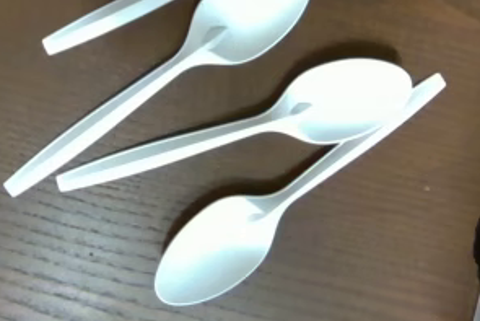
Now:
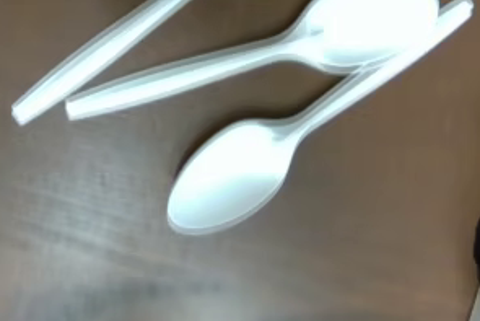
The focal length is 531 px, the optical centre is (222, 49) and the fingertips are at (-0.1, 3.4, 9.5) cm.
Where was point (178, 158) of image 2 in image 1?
[165, 232]
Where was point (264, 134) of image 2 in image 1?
[249, 207]
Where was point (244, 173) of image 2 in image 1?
[230, 246]
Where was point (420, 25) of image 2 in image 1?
[395, 101]
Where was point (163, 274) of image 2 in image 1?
out of view
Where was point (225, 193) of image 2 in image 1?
[211, 267]
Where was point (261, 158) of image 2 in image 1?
[246, 232]
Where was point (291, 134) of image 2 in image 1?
[275, 206]
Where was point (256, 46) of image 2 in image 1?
[241, 124]
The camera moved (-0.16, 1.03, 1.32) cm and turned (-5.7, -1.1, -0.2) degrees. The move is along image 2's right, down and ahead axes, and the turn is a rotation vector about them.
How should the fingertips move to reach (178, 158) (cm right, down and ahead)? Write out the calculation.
Same point in image 1: (165, 232)
Lens distortion: small
Without the rotation = (165, 232) rotated by (5.7, 1.1, 0.2) degrees = (176, 174)
Parallax in y = 174 − 158 = 16 px
Pixels from centre = 174 − 49 = 125 px
Depth = (focal length × move down − pixels from centre × move ahead) ÷ parallax = (531 × 1.03 − 125 × 1.32) ÷ 16 = (546.93 − 165) ÷ 16 = 381.93 ÷ 16 = 23.9 cm
Right of the camera = (x − centre x) × depth ÷ focal length = (178 − 222) × 23.9 ÷ 531 = -2.0 cm
Down from the camera = (y − centre y) × depth ÷ focal length = (158 − 49) × 23.9 ÷ 531 = 4.9 cm
From the fingertips = (right, down, depth) − fingertips = (-2.0, 4.9, 23.9) − (-0.1, 3.4, 9.5) = (-1.9, 1.5, 14.4) cm
Between the fingers? no
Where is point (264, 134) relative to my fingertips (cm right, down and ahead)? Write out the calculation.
Same point in image 1: (249, 207)
Lens distortion: small
Without the rotation = (249, 207) rotated by (5.7, 1.1, 0.2) degrees = (258, 151)
Parallax in y = 151 − 134 = 17 px
Pixels from centre = 151 − 49 = 102 px
Depth = (focal length × move down − pixels from centre × move ahead) ÷ parallax = (531 × 1.03 − 102 × 1.32) ÷ 17 = (546.93 − 134.64) ÷ 17 = 412.29 ÷ 17 = 24.3 cm
Right of the camera = (x − centre x) × depth ÷ focal length = (264 − 222) × 24.3 ÷ 531 = 1.9 cm
Down from the camera = (y − centre y) × depth ÷ focal length = (134 − 49) × 24.3 ÷ 531 = 3.9 cm
From the fingertips = (right, down, depth) − fingertips = (1.9, 3.9, 24.3) − (-0.1, 3.4, 9.5) = (2.0, 0.5, 14.8) cm
Between the fingers? no
